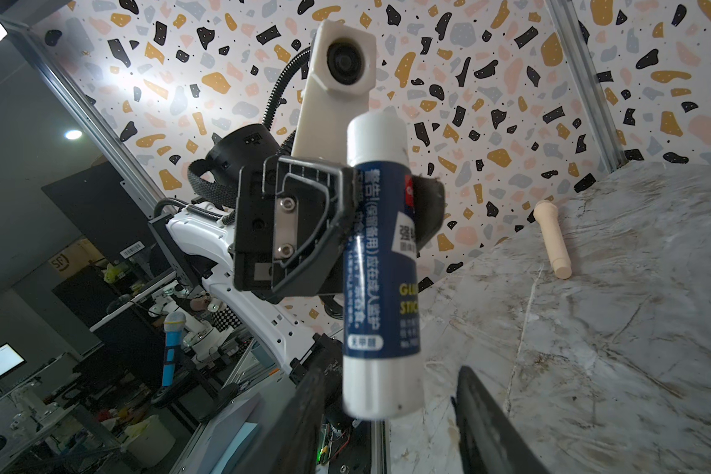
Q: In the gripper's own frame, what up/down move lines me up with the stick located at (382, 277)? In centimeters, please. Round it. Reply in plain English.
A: You'd move 4 centimeters up.
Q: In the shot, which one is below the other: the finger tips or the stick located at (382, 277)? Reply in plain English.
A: In the shot, the finger tips are below the stick located at (382, 277).
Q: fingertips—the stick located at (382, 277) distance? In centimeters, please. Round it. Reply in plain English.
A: 4 centimeters from the fingertips.
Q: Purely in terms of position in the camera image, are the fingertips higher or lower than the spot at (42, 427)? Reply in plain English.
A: In the camera image, the fingertips appear higher than the spot at (42, 427).
